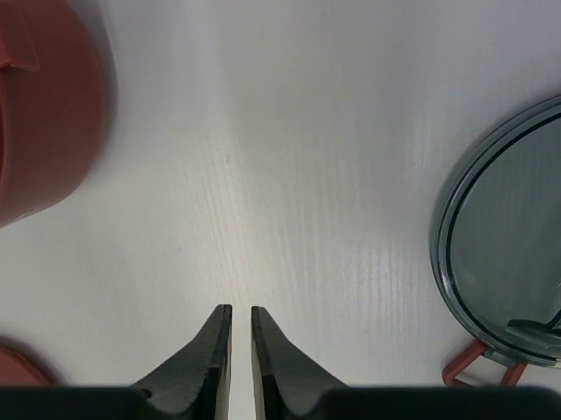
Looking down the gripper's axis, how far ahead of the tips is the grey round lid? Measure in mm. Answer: 63 millimetres.
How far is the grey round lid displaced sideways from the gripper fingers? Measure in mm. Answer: Right by 135 millimetres.
